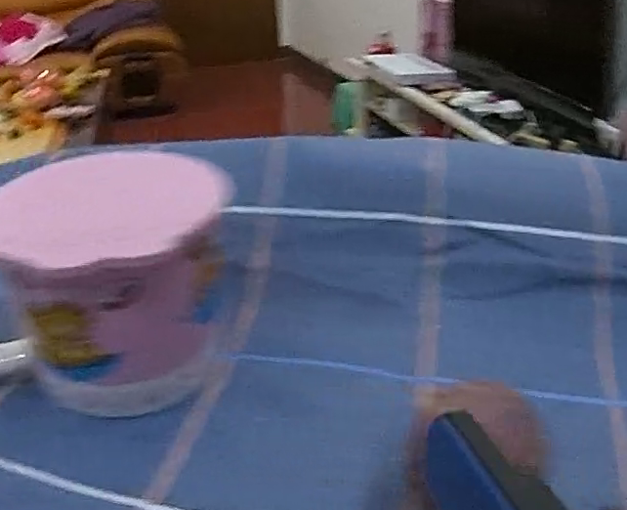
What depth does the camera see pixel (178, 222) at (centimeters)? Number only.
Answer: 20.7
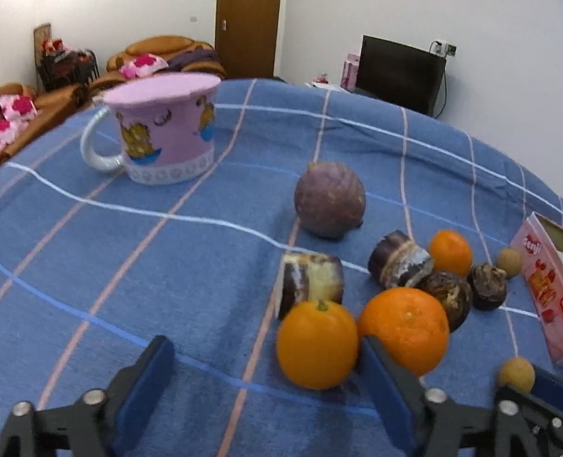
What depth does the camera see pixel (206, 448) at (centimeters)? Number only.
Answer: 8.4
